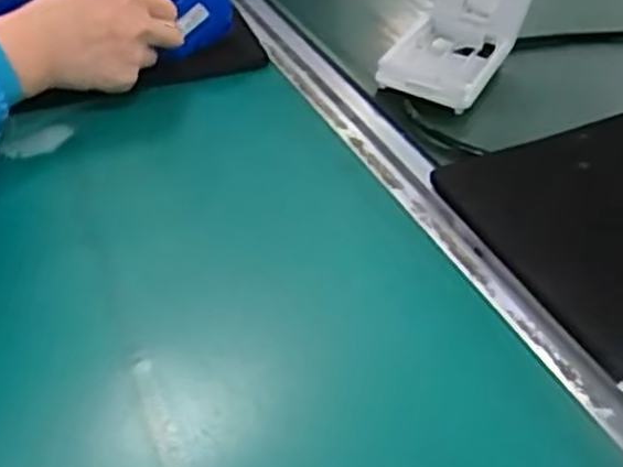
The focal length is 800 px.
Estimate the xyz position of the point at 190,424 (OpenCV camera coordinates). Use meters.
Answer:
(-0.070, 0.112, 0.470)

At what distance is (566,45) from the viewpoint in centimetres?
69.0

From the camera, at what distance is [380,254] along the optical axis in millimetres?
478

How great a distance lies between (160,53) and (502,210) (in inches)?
11.37

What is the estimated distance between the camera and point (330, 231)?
0.506m

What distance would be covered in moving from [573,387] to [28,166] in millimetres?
376

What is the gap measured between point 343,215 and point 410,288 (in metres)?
0.075

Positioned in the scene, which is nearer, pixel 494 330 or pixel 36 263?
pixel 494 330

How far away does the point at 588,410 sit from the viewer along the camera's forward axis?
1.197 feet

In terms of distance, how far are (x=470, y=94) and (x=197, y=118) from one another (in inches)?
7.93

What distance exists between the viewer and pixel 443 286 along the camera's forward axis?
0.441m

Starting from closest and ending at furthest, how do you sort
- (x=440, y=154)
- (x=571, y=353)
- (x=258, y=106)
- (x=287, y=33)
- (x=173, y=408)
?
(x=571, y=353), (x=173, y=408), (x=440, y=154), (x=258, y=106), (x=287, y=33)

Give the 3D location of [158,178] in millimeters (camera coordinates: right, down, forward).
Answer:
(-105, -38, 561)

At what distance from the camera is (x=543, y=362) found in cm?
38.7

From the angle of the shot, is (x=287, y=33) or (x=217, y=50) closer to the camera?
(x=217, y=50)

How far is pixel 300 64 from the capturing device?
648 millimetres

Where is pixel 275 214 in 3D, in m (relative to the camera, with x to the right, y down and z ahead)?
(-0.024, -0.013, 0.531)

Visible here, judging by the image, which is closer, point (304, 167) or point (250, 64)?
point (304, 167)

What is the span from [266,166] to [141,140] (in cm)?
9.4

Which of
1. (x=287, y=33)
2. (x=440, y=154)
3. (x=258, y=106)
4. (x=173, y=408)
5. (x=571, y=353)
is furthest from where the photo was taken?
(x=287, y=33)

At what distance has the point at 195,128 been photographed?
58.3 centimetres

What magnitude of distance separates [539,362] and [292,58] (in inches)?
14.20

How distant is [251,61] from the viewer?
640mm
